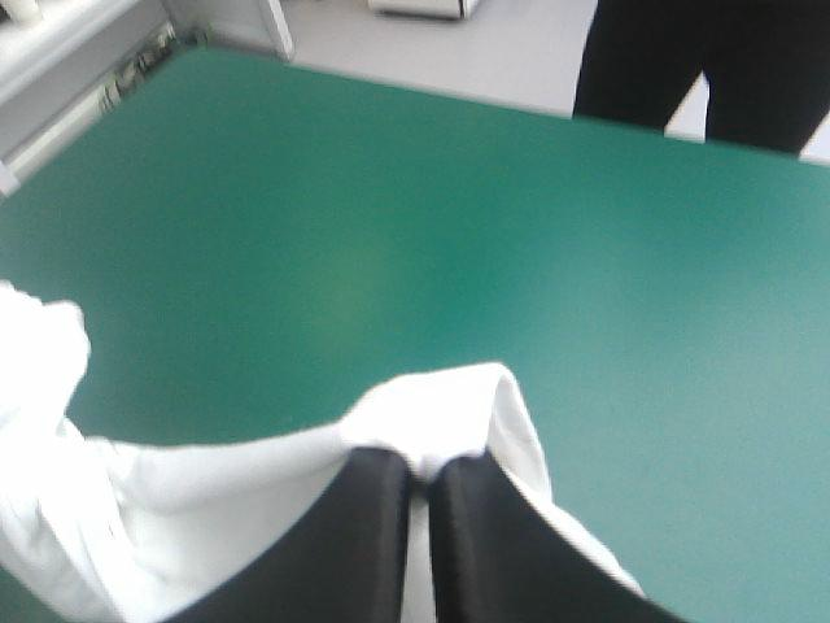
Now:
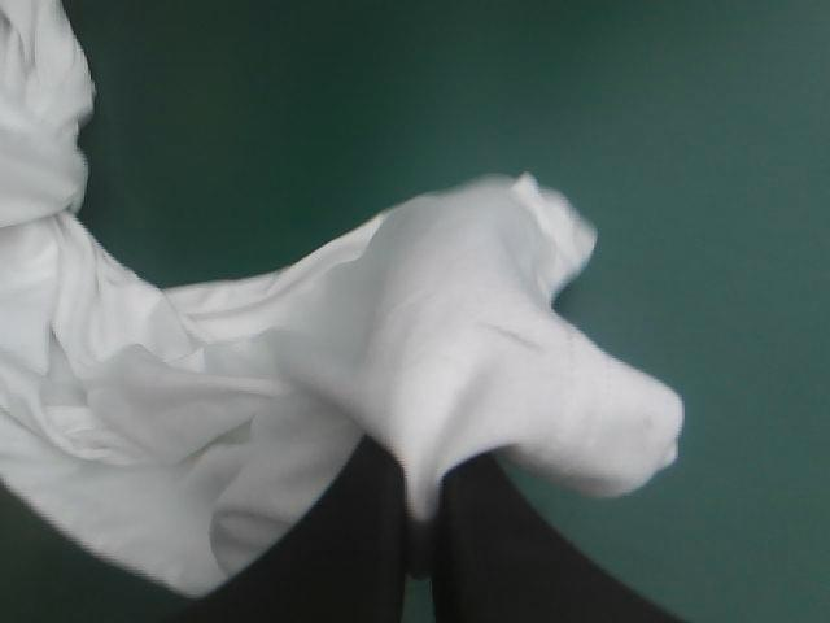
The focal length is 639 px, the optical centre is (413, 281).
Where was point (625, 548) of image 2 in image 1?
out of view
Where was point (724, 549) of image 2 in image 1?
out of view
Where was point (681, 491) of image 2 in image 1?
out of view
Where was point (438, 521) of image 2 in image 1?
on the gripper
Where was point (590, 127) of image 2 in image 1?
[701, 373]
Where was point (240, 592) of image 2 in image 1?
on the gripper
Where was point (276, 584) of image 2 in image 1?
on the gripper
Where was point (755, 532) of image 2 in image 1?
out of view
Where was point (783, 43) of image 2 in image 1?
out of view
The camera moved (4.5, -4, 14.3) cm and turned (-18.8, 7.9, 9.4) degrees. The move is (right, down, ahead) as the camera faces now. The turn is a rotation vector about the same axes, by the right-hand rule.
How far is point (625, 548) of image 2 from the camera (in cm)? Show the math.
Same point in image 1: out of view, so can't triangulate
Depth ≈ 34.8 cm
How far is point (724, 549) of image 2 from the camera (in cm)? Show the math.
Same point in image 1: out of view, so can't triangulate
Depth ≈ 34.3 cm
